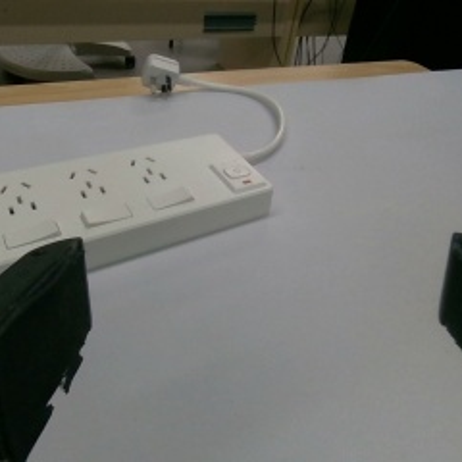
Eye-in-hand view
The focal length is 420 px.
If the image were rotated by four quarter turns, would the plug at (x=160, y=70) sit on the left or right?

left

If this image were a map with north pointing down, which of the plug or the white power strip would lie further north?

the white power strip

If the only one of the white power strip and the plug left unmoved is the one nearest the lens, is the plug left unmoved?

no

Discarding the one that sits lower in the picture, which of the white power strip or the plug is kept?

the plug

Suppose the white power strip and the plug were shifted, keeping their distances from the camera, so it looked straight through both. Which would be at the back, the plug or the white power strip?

the plug

